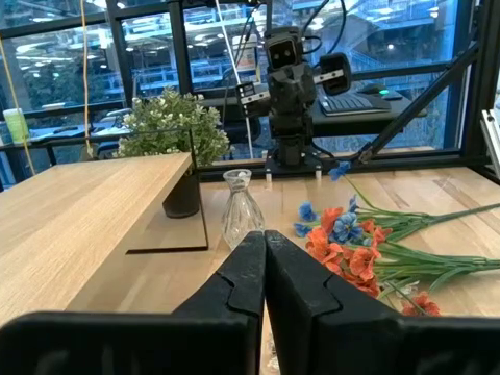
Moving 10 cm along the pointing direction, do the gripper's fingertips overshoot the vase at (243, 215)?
No
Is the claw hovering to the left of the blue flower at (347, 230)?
Yes
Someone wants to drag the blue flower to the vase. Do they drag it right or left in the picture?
Left
